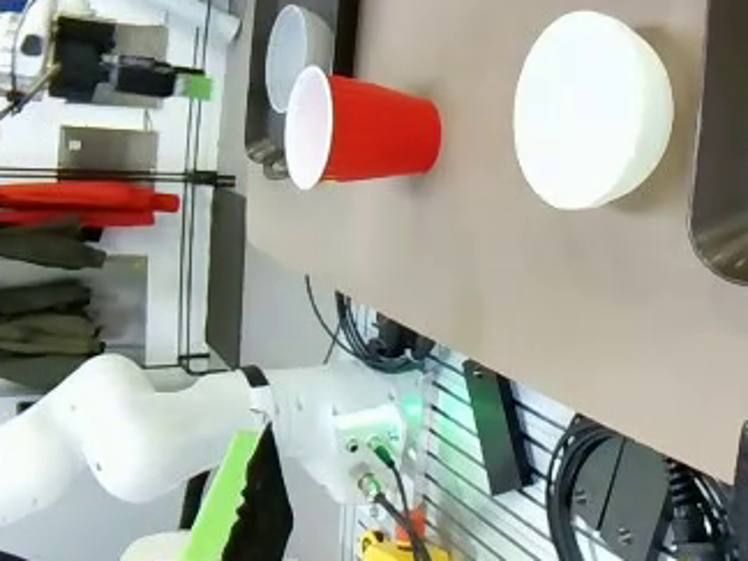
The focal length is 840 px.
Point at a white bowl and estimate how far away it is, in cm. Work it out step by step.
Pixel: (592, 107)
Endpoints: (593, 12), (593, 206)
Size in the image = 206 - 12 = 194 px
Physical size ≈ 10.7 cm
Distance = focal length · physical size / size in the image = 840 · 10.7 / 194 = 46.3 cm
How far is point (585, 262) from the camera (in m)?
0.528
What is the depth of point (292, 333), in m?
3.379
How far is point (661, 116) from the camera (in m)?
0.434
